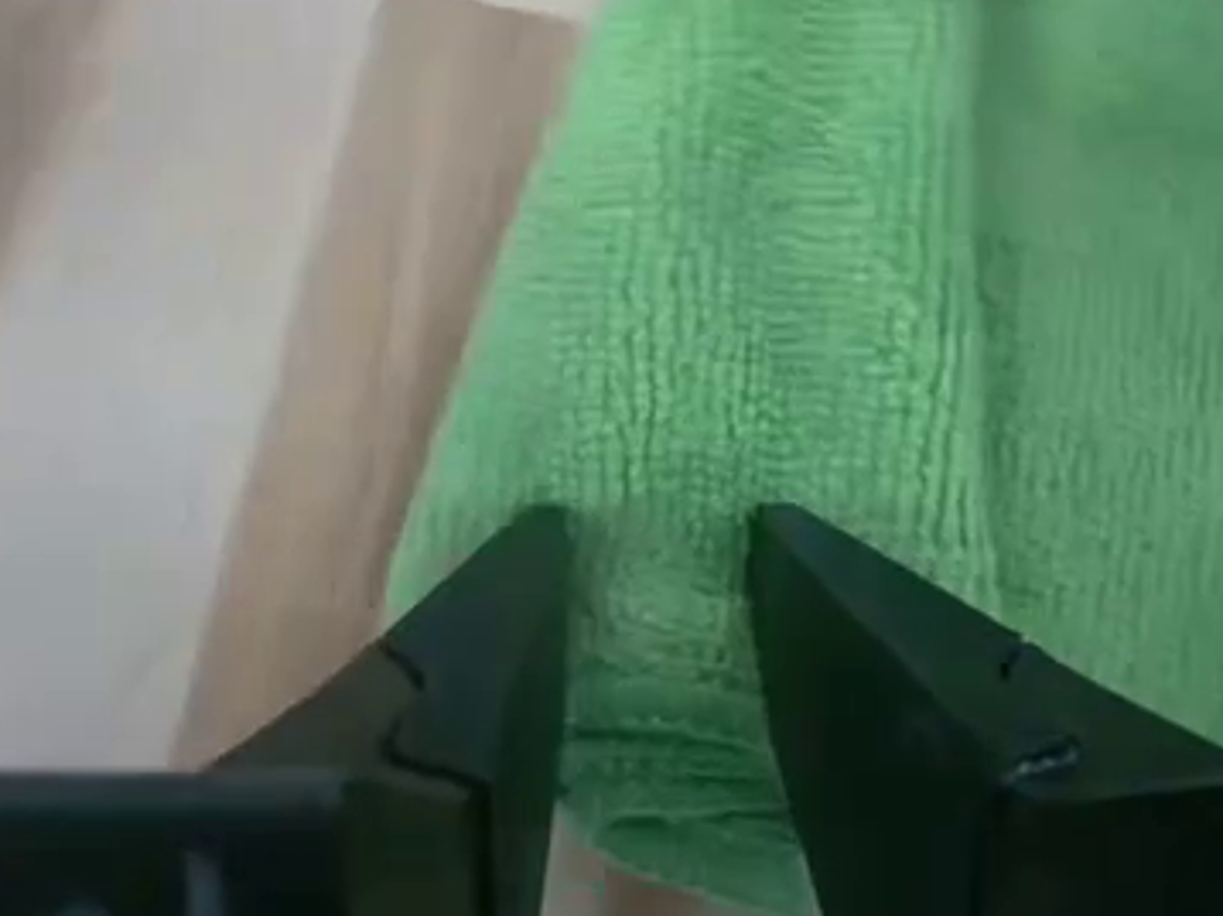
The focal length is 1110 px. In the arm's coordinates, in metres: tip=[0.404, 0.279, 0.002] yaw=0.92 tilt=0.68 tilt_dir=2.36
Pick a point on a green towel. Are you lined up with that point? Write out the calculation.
Green towel: pixel (650, 555)
Going straight down, the gripper lands at: (659, 538)
Error right in the picture ≈ -0.001 m
Error up in the picture ≈ -0.002 m
Picture right, in the arm's axes = (cos(yaw), sin(yaw)) = (cos(0.92), sin(0.92)) = (0.606, 0.796)
Picture up, in the arm's axes = (-sin(yaw), cos(yaw)) = (-0.796, 0.606)
Move = error right × picture right + error up × picture up = -0.001 × (0.606, 0.796) + (-0.002) × (-0.796, 0.606) = (0.001, -0.002) m
Target = tip + move = (0.404, 0.279) + (0.001, -0.002) = (0.405, 0.277) m
Distance to move = √(0.001² + (-0.002)²) = 0.002 m
Lined up (within 0.02 m)? 0.002 < 0.02, so yes
